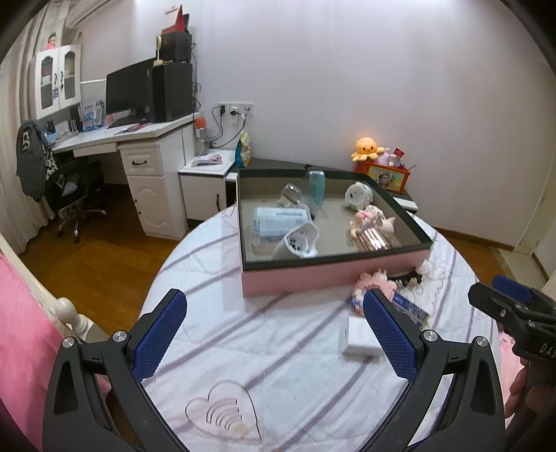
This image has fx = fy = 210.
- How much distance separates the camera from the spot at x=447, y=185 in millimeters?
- 1302 mm
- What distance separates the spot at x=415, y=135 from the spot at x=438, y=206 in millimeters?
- 676 mm
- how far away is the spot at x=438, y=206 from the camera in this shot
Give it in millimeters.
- 1425 mm
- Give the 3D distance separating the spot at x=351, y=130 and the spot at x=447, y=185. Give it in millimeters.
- 963 mm
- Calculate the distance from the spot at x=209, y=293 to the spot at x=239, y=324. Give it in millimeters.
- 54 mm
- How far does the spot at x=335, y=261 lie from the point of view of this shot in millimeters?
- 232 mm
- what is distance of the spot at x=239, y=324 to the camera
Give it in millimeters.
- 213 mm
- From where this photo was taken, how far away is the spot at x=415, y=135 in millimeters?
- 1157 mm
